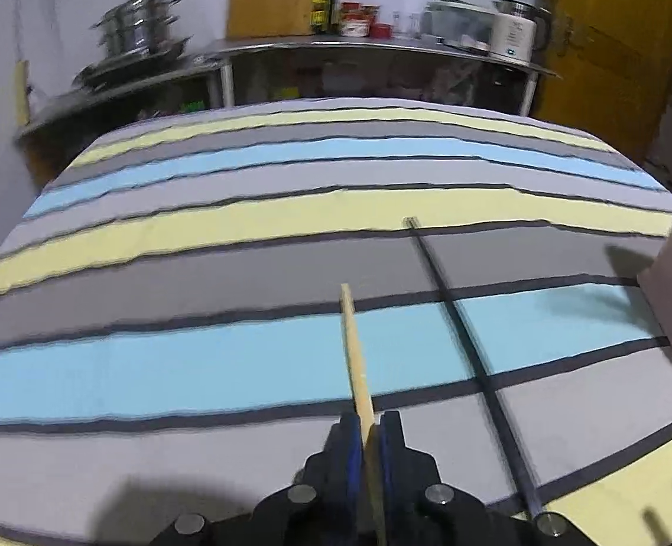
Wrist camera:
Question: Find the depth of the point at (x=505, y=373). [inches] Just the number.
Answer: 5.4

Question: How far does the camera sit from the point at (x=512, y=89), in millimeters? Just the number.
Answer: 1204

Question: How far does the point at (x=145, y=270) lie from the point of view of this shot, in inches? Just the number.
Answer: 7.4

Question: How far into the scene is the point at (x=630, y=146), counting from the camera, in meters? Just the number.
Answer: 1.363

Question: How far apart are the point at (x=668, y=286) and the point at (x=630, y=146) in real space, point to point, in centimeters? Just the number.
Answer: 191.8

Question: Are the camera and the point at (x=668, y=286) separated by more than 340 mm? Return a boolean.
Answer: false

